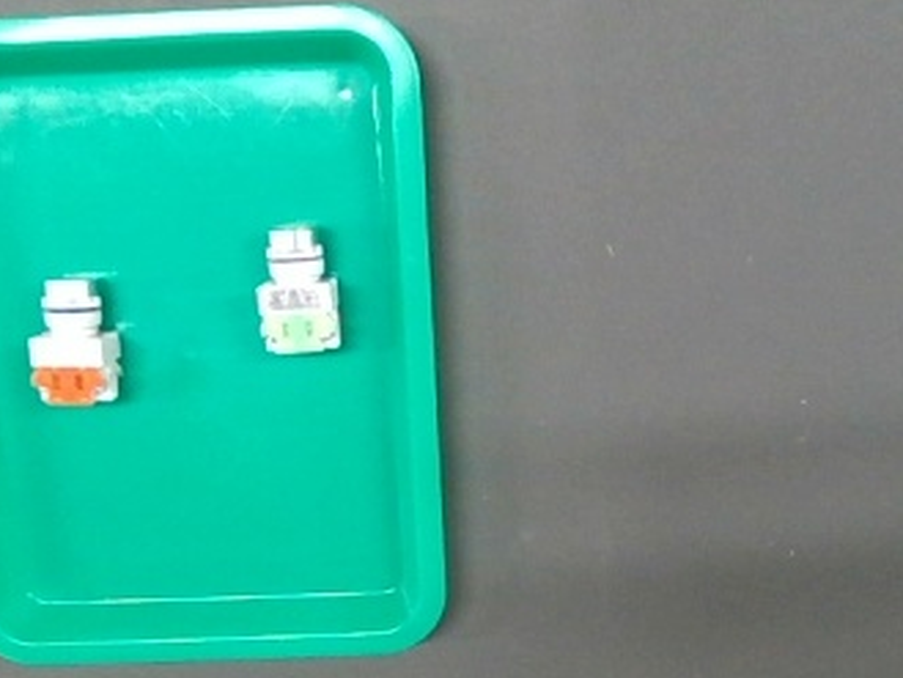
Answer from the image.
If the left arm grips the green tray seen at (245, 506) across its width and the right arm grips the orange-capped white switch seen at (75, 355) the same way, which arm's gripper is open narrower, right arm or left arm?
right arm
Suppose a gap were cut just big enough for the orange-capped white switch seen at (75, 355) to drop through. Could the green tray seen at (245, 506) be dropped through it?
no
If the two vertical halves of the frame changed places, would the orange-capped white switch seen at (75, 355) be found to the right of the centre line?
yes
